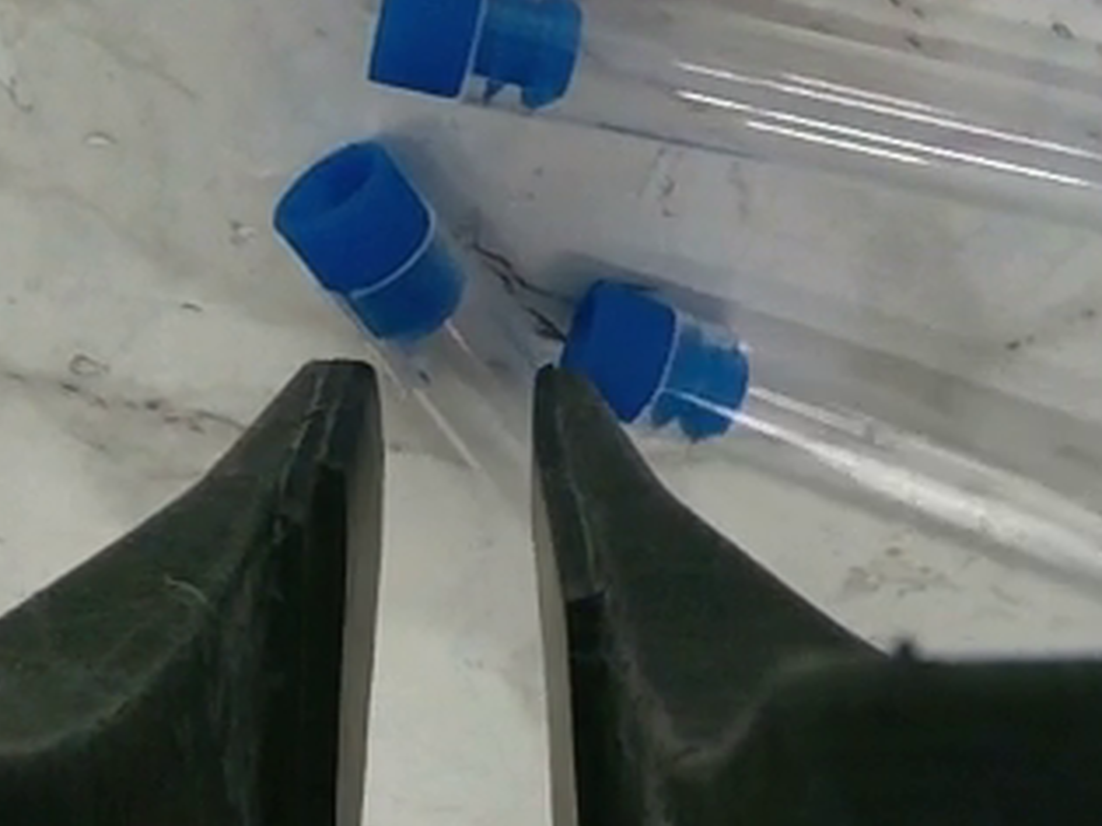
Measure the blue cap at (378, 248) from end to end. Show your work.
Physical span: about 2.0 cm
Edges: (311, 165), (442, 325)
Span in the image = sqrt((442 - 311)^2 + (325 - 165)^2) = 207 px
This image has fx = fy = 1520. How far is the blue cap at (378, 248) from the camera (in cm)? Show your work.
Depth = focal length * physical span / span in the image = 1520 * 2.0 / 207 = 14.7 cm
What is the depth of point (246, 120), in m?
0.146
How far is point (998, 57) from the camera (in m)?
0.138
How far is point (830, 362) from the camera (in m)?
0.160
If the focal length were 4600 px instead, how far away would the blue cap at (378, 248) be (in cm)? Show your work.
Depth = focal length * physical span / span in the image = 4600 * 2.0 / 207 = 44.4 cm
